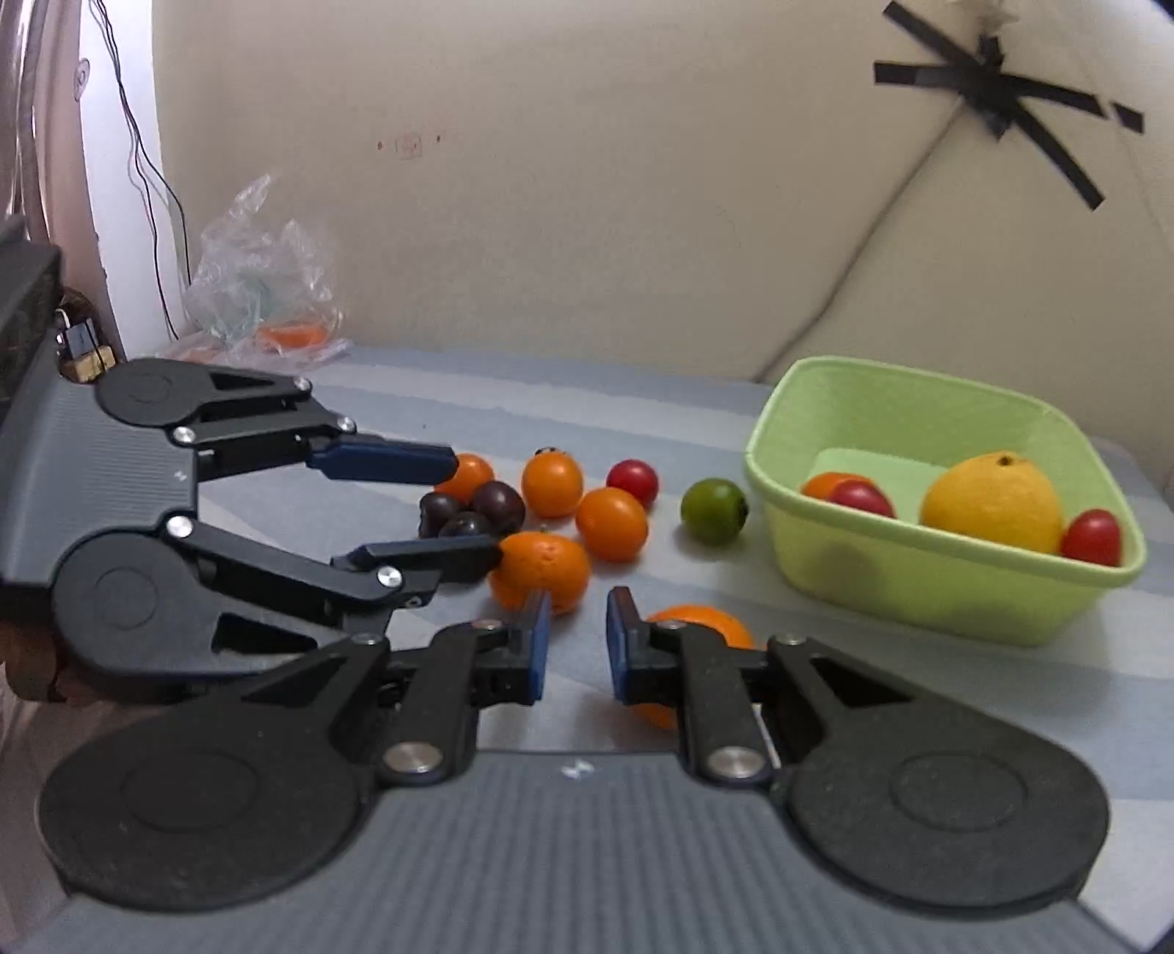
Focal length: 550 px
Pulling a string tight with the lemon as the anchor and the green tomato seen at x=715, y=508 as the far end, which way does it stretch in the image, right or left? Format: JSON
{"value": "left"}
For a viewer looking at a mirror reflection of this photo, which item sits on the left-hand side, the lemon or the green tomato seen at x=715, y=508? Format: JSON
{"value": "the lemon"}
